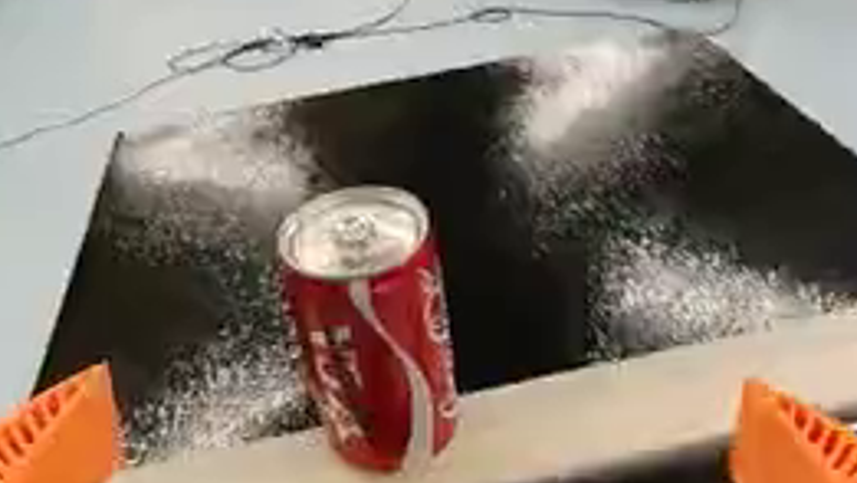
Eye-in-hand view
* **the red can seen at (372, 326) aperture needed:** 5 cm
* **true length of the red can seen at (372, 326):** 11 cm
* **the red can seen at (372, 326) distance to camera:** 27 cm
